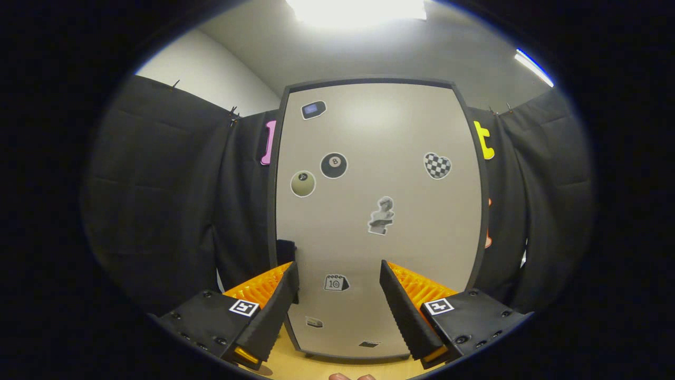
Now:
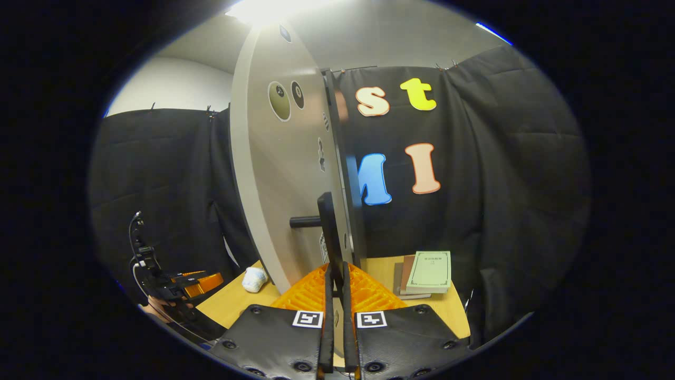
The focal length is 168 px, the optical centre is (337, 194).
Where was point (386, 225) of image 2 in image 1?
hidden
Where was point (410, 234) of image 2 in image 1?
hidden
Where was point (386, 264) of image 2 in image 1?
hidden
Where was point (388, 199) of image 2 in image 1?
hidden
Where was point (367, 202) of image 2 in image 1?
hidden
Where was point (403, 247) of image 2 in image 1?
hidden
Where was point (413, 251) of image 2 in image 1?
hidden
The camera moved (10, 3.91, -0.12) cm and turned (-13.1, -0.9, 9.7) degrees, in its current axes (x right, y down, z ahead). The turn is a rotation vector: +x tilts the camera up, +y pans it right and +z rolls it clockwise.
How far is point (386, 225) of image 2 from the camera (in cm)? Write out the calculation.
In image 1: hidden, so can't triangulate
Estimated depth ≈ 91.2 cm
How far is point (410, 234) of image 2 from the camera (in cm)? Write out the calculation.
In image 1: hidden, so can't triangulate
Estimated depth ≈ 89.3 cm
